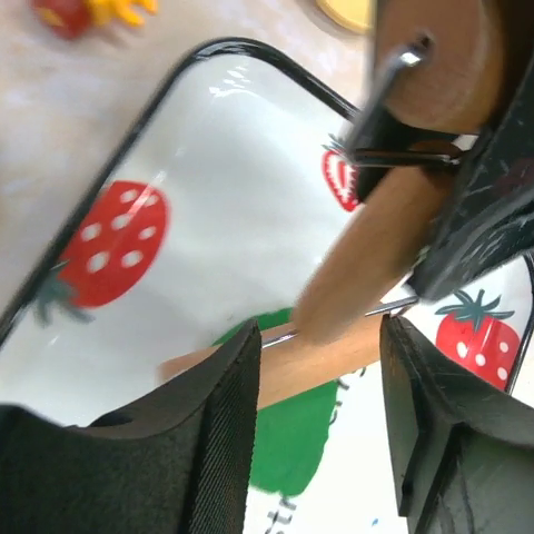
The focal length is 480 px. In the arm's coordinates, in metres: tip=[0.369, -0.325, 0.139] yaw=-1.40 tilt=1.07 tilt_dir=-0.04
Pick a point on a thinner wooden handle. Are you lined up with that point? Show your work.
Thinner wooden handle: at (302, 366)
Going straight down, the gripper lands at: (322, 330)
Gap right in the image ≈ 0.010 m (measured in the arm's xy plane; from this camera angle, the point appears left of the landing spot)
Gap up in the image ≈ -0.013 m
Image right, in the arm's axes = (cos(yaw), sin(yaw)) = (cos(-1.40), sin(-1.40)) = (0.170, -0.985)
Image up, in the arm's axes = (-sin(yaw), cos(yaw)) = (0.985, 0.170)
Move = gap right * image right + gap up * image up = 0.010 * (0.170, -0.985) + (-0.013) * (0.985, 0.170) = (-0.011, -0.012) m
Goal = tip + move = (0.369, -0.325) + (-0.011, -0.012) = (0.358, -0.337) m
Length of the move = sqrt((-0.011)^2 + (-0.012)^2) = 0.016 m
Lined up (within 0.02 m)? 0.016 < 0.02, so yes
